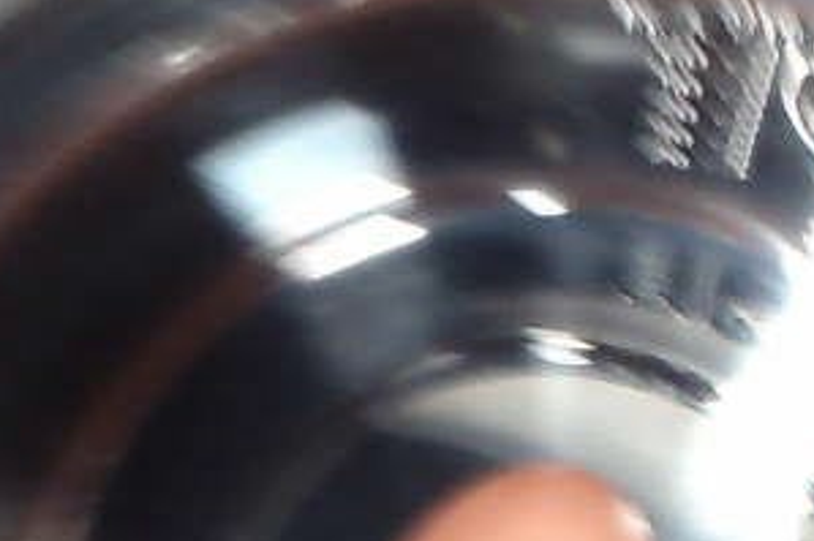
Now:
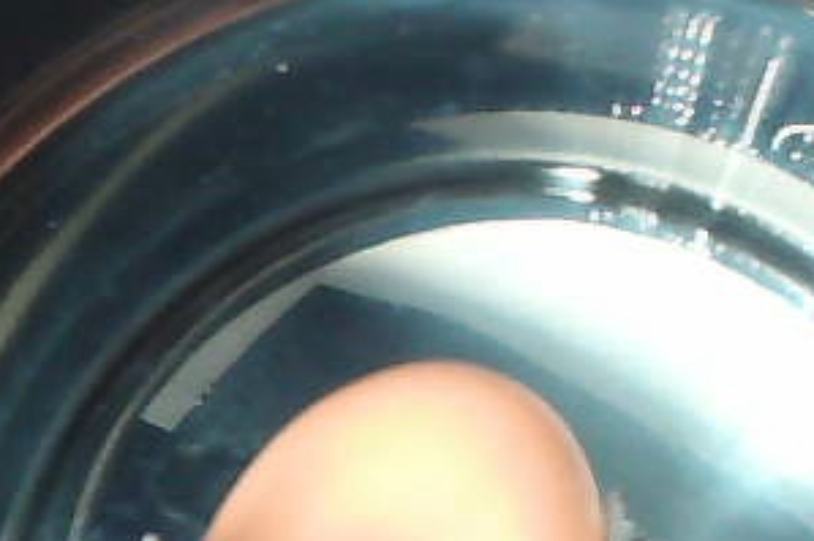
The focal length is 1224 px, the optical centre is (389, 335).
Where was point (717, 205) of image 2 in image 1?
[643, 352]
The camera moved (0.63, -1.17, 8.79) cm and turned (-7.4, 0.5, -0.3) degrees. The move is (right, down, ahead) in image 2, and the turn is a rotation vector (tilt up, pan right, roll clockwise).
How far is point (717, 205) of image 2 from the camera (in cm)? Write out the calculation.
In image 1: (643, 352)
Lens distortion: small
Corrected for the turn = (643, 352) rotated by (7.4, -0.5, 0.3) degrees = (634, 195)
Parallax in x = 634 - 717 = -83 px
Pixels from centre = 634 - 389 = 245 px
Depth = (focal length * move right - pixels from centre * move ahead) / parallax = (1224 * 0.63 - 245 * 8.79) / (-83) = (771.12 - 2153.55) / (-83) = -1382.43 / (-83) = 16.7 cm
